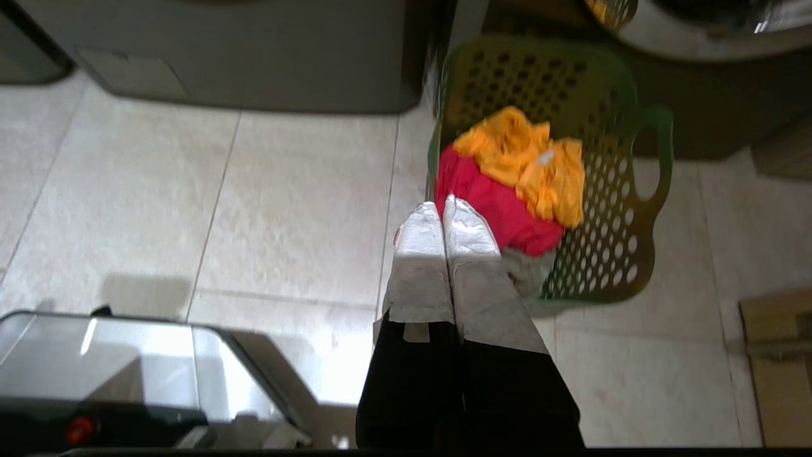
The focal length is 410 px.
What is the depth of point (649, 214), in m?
0.516
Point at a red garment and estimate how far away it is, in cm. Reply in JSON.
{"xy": [507, 215], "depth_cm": 67.2}
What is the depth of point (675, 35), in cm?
56.9
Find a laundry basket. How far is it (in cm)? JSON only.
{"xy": [608, 253], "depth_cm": 59.6}
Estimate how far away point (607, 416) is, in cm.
73.1
